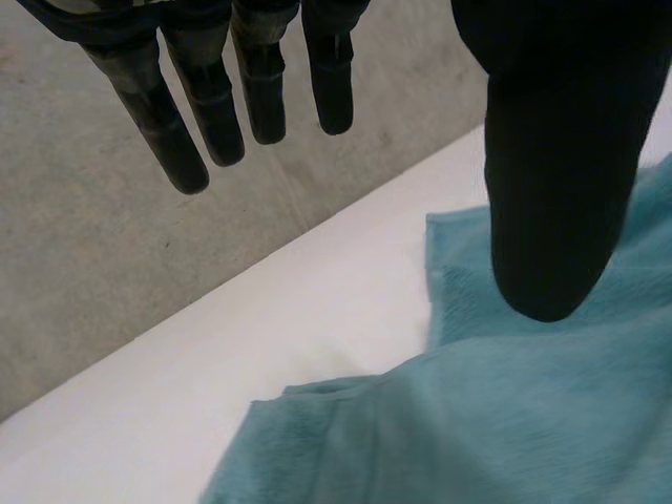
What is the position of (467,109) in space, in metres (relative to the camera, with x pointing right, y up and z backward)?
(0.260, 0.290, -0.815)

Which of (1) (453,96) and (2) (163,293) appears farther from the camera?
(1) (453,96)

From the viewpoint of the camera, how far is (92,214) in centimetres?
58.5

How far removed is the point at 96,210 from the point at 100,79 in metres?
0.180

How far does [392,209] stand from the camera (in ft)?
2.136

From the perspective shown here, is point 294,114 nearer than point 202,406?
No

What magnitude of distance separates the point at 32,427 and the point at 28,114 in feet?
1.328

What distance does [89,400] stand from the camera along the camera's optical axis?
1.703ft

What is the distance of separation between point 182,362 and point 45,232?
275 mm

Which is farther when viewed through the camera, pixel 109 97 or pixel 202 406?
pixel 109 97

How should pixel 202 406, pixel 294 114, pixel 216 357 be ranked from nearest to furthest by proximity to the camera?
pixel 202 406 → pixel 216 357 → pixel 294 114

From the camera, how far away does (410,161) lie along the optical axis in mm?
783

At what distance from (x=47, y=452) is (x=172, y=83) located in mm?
494

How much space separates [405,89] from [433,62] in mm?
78

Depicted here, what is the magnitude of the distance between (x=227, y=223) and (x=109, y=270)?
18.6cm

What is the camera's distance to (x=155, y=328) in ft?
2.086

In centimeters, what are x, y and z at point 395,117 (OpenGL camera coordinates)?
(10.7, 25.3, -75.2)

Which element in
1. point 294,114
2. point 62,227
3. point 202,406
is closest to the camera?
point 202,406

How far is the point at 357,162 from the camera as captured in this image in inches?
29.07

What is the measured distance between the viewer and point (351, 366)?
1.252 feet

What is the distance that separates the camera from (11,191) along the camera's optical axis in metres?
0.541

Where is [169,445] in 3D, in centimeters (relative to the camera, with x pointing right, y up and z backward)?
(-15.4, -17.5, -37.6)

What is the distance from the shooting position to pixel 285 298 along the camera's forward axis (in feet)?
1.782
